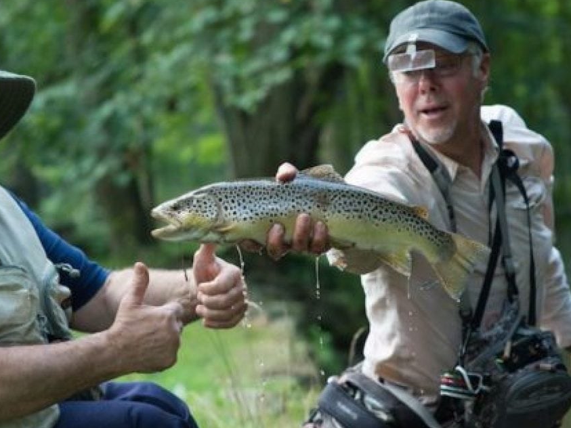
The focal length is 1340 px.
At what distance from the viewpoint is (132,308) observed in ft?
10.9

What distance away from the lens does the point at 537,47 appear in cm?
3066

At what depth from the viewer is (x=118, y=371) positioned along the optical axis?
3.28 m

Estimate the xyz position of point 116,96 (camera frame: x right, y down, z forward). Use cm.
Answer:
(-156, -109, 1238)

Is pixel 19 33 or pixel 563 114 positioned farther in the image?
pixel 563 114

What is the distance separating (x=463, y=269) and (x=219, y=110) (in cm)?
1082

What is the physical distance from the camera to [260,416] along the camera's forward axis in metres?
5.88

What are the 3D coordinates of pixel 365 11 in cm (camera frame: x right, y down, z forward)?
(75, -190, 1260)

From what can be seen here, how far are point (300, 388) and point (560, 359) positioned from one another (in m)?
3.16

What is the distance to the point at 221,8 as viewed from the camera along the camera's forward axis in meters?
11.7

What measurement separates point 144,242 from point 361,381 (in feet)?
46.7

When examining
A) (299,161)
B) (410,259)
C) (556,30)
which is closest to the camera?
(410,259)

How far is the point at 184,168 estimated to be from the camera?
1208 inches

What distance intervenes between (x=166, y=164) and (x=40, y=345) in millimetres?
20019

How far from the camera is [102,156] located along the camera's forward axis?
12828 millimetres

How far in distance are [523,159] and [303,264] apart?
9061mm

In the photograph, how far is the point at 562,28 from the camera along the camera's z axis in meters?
18.3

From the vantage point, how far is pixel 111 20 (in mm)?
12336

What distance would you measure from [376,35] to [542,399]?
731 cm

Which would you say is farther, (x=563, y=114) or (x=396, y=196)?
(x=563, y=114)

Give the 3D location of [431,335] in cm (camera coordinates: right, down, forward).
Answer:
(45, 37, 412)

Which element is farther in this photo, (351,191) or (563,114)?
(563,114)

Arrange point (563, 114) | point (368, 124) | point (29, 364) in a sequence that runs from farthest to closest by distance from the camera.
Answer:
point (563, 114) → point (368, 124) → point (29, 364)
